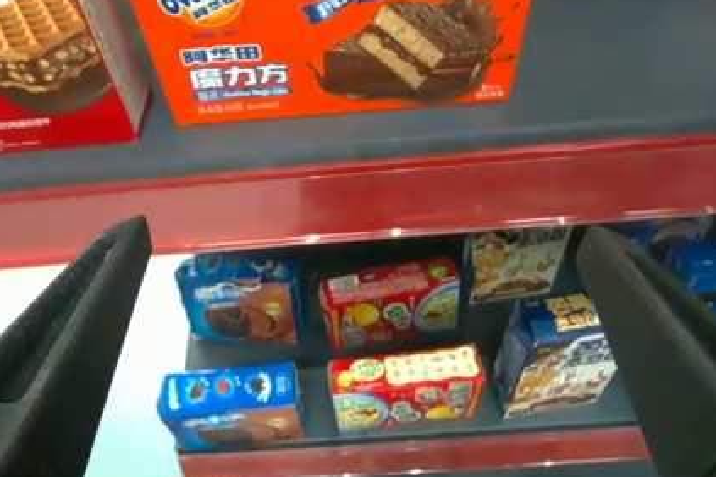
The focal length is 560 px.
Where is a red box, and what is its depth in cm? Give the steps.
Pixel: (393, 301)
Edge pixels: (323, 314), (459, 292)
Apparent size = sqrt((459 - 323)**2 + (314 - 292)**2) = 138 px
True size ~ 14.5 cm
Depth = focal length * true size / apparent size = 560 * 14.5 / 138 = 58.8 cm
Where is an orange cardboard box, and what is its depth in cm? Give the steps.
Pixel: (283, 39)
Edge pixels: (148, 43), (520, 43)
Apparent size = 520 - 148 = 372 px
True size ~ 16.3 cm
Depth = focal length * true size / apparent size = 560 * 16.3 / 372 = 24.5 cm
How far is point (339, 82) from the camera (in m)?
0.256
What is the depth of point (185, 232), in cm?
27.0
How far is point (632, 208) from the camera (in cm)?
27.1
